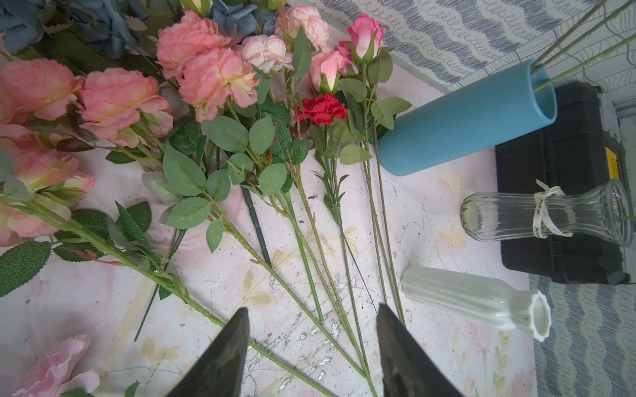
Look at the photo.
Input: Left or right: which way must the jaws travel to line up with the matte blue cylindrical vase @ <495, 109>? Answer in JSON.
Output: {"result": "right"}
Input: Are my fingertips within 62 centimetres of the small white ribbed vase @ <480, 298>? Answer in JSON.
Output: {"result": true}
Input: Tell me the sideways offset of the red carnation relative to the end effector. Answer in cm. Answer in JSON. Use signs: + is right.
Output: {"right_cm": 1.4}
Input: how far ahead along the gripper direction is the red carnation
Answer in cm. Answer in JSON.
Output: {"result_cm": 25.3}
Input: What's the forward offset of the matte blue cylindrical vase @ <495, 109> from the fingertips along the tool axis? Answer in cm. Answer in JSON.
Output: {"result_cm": 20.1}
